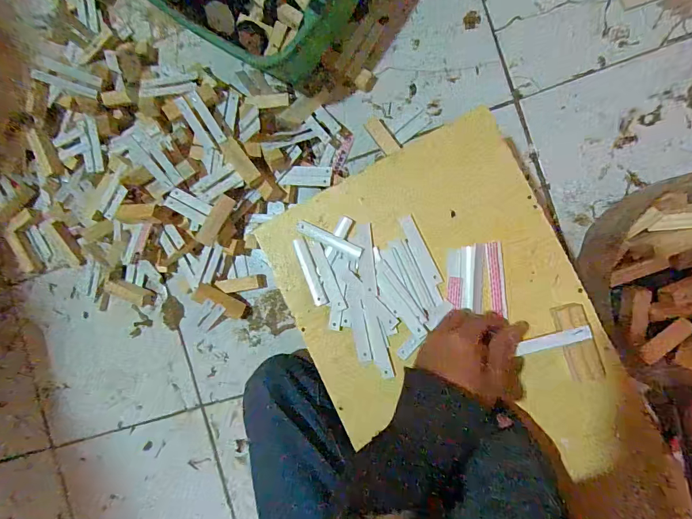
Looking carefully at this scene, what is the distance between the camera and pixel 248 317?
1.904 feet

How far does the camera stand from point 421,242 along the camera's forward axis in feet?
1.332

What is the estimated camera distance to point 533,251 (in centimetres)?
38.5

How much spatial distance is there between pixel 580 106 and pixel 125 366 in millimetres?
813

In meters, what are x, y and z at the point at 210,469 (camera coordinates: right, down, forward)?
(-0.224, 0.347, 0.600)

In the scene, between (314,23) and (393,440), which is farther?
(314,23)

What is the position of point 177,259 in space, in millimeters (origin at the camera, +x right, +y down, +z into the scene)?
(-264, 0, 571)

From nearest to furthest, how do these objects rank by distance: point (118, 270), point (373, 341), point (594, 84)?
point (373, 341) → point (594, 84) → point (118, 270)

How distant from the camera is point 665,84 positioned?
478mm

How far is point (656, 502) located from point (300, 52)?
2.272 ft

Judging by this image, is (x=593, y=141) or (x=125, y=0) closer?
(x=593, y=141)

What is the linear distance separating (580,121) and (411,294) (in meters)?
0.346

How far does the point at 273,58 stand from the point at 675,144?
56.5cm

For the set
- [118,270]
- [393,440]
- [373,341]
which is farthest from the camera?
[118,270]

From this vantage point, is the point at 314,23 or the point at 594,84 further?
the point at 314,23

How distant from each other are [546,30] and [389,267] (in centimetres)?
40.9

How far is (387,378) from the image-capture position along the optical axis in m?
0.411

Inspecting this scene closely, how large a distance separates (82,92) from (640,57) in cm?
80.4

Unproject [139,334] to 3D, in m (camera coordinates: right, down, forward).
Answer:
(-0.353, 0.127, 0.621)

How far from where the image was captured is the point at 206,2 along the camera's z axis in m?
0.537

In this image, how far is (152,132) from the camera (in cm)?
53.3

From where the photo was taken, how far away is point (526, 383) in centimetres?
38.9

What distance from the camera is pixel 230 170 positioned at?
0.542 m
